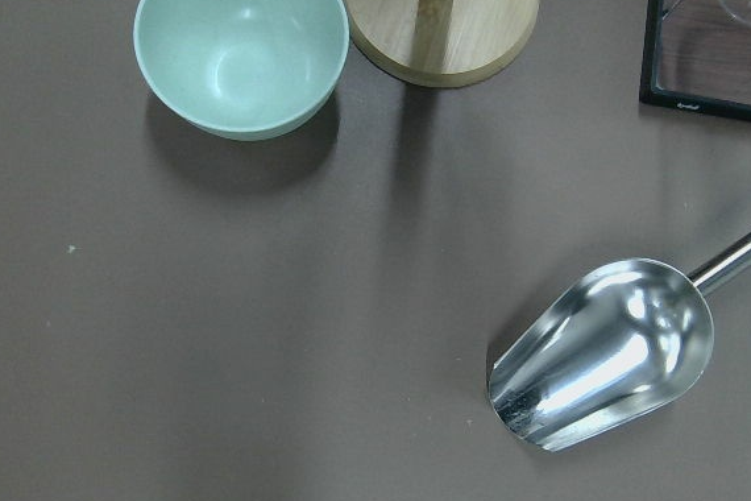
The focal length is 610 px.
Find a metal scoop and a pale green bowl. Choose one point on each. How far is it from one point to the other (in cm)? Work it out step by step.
Metal scoop: at (621, 346), depth: about 40.5 cm
Pale green bowl: at (244, 62), depth: about 42.9 cm
Difference across the image: about 32.4 cm
Depth difference = 42.9 - 40.5 = 2.4 cm
Distance = sqrt(difference across the image^2 + depth difference^2) = sqrt(32.4^2 + 2.4^2) = 32.5 cm
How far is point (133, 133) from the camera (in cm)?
42.9
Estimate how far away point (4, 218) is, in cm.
41.5
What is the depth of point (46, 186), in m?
0.420
